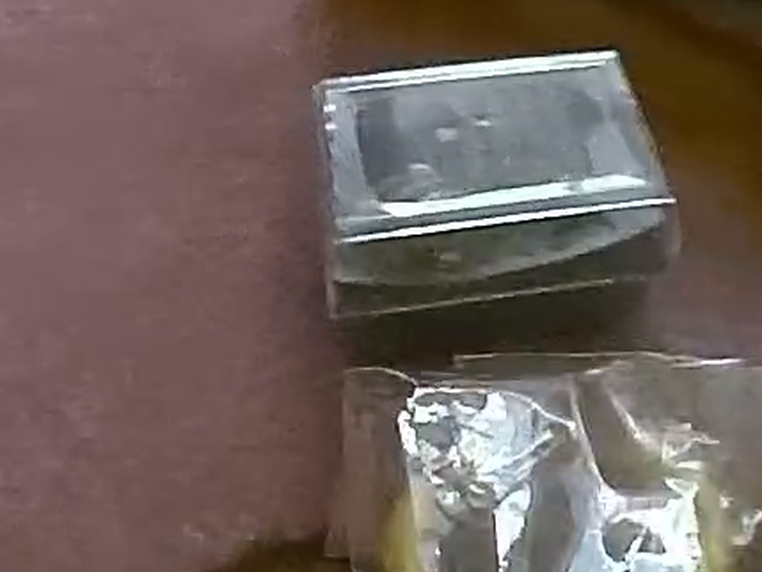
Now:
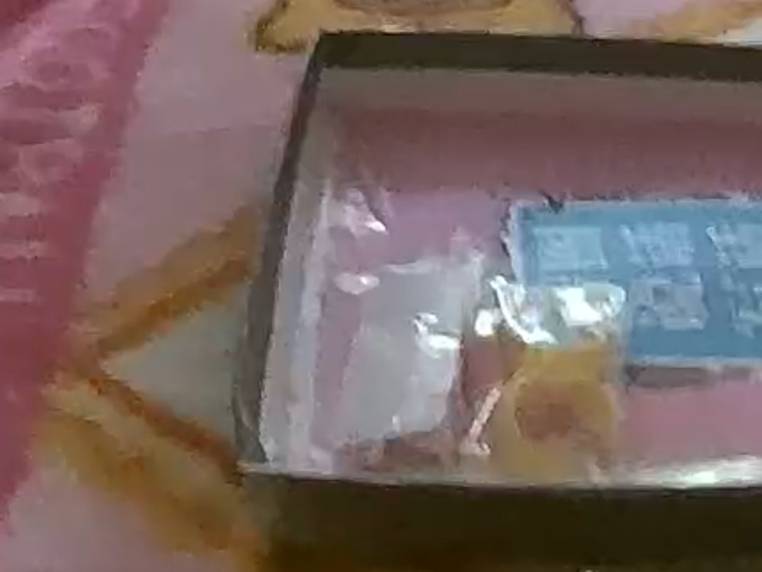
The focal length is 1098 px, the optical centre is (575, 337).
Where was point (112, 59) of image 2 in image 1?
out of view
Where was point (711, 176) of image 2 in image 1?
out of view
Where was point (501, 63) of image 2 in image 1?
out of view
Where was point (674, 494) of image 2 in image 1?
out of view
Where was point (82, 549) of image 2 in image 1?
out of view
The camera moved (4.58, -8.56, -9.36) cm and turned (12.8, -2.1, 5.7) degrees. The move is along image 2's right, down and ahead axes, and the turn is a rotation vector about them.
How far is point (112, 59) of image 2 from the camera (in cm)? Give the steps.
Same point in image 1: out of view, so can't triangulate
Estimated depth ≈ 46.0 cm
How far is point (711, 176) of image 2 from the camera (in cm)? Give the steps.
Same point in image 1: out of view, so can't triangulate
Estimated depth ≈ 43.9 cm
